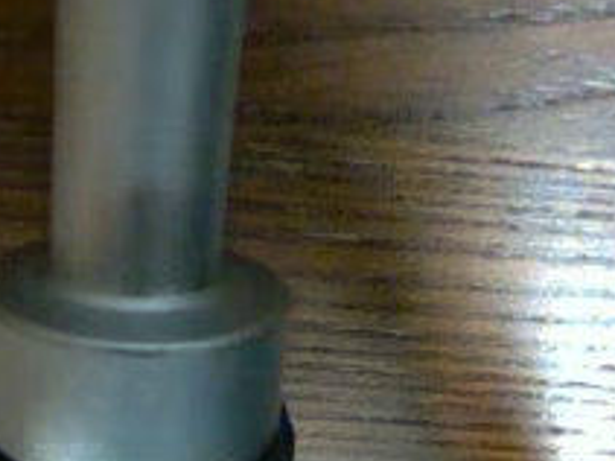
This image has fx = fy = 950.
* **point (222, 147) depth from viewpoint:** 6cm
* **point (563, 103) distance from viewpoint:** 8cm
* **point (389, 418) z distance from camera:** 9cm
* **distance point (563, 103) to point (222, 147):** 3cm
